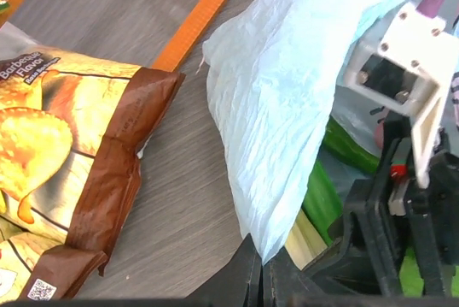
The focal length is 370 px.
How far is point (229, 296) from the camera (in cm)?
8.3
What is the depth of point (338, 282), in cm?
23.9
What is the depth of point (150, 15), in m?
0.376
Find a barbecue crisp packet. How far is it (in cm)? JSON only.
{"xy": [30, 141], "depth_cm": 26.4}
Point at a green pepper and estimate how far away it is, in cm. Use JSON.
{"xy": [322, 203], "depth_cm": 32.7}
